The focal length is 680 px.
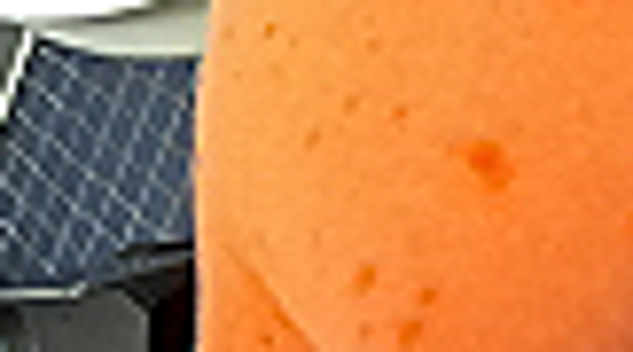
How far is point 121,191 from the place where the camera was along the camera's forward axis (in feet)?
2.968

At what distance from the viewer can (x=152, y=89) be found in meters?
0.869

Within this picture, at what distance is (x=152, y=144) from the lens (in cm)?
87.3

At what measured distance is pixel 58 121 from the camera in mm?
969

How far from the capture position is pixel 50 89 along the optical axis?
0.976 m

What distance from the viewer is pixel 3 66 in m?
1.010

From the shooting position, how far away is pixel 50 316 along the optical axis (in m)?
0.566

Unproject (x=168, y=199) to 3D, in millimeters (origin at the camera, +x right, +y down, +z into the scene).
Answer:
(-187, 29, 862)

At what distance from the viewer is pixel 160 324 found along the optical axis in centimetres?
51.9

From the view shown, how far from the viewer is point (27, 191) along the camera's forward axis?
1006 mm

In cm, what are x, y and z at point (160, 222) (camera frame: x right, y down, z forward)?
(-19.9, 5.9, 87.0)
